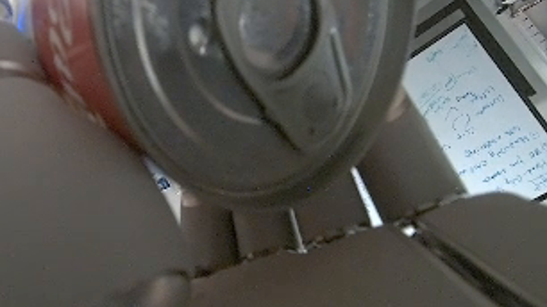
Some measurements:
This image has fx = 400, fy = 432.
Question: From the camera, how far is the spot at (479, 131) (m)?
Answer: I'd say 2.150 m.

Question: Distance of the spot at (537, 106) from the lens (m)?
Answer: About 2.190 m from the camera.

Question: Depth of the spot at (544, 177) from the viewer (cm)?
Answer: It's 215.3 cm away.

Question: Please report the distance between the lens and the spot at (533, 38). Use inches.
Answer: Looks like 86.1 in.

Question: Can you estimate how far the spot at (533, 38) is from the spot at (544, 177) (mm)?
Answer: About 574 mm apart.

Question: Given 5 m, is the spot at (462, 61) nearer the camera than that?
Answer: yes

